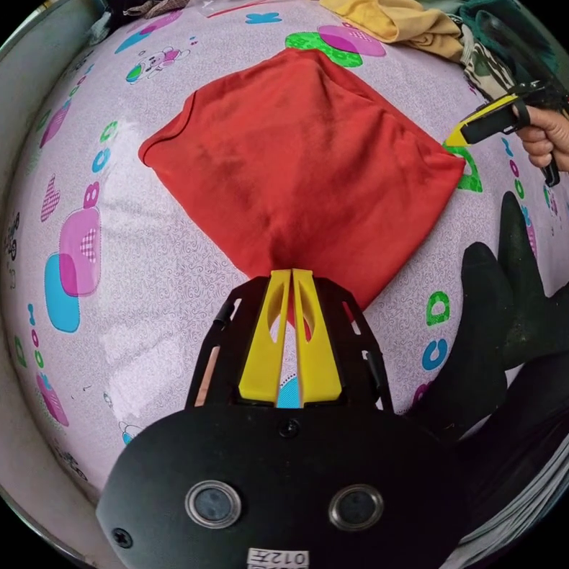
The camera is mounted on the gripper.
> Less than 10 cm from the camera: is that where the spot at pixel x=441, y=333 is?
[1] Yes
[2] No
[2] No
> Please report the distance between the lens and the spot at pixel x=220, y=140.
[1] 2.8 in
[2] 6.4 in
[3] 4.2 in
[2] 6.4 in
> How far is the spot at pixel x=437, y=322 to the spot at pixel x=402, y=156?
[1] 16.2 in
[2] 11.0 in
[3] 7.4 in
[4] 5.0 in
[3] 7.4 in
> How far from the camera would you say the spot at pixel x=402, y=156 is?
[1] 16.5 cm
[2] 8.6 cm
[1] 16.5 cm
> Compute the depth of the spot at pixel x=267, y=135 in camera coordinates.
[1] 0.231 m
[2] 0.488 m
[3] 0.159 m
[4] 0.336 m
[3] 0.159 m
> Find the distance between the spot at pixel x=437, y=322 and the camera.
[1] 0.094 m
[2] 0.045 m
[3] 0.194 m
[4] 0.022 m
[3] 0.194 m
